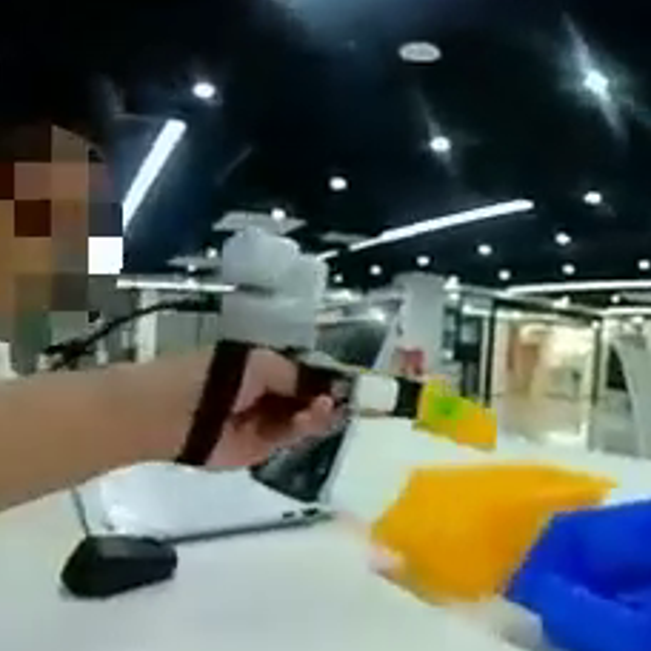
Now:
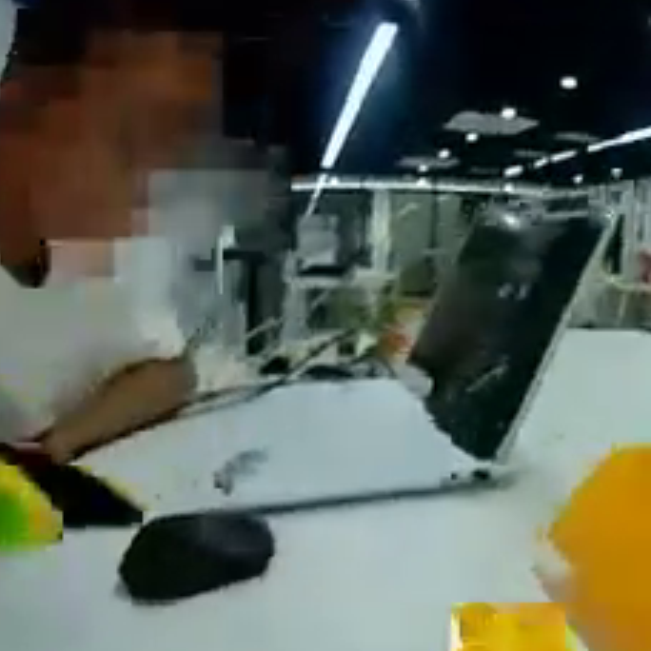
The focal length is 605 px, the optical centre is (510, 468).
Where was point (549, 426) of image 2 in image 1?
[354, 476]
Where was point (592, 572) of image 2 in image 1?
[418, 553]
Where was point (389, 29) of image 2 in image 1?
[176, 129]
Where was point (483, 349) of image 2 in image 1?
hidden
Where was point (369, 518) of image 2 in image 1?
[232, 544]
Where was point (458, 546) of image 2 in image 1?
[304, 555]
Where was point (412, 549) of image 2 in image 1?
[272, 559]
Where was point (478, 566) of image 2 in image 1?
[323, 564]
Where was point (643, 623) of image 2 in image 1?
[447, 570]
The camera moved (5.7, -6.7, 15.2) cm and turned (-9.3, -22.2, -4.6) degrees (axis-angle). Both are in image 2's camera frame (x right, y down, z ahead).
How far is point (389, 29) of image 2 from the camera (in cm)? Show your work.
Same point in image 1: (176, 129)
Lens distortion: too large to triangulate
Estimated depth: about 326.2 cm
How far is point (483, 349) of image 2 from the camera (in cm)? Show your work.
Same point in image 1: hidden, so can't triangulate
Estimated depth: about 55.4 cm
